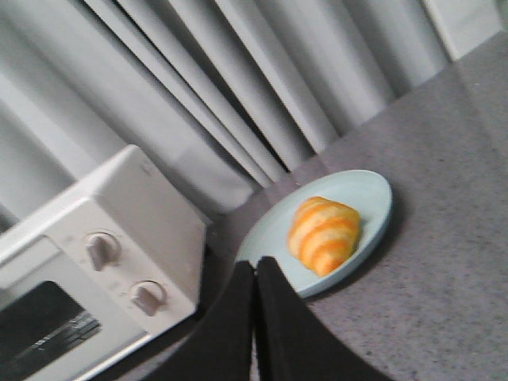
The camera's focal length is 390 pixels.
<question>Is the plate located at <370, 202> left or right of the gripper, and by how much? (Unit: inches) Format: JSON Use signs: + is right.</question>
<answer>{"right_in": 5.3}</answer>
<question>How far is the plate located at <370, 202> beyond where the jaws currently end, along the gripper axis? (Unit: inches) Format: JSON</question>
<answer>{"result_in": 12.2}</answer>
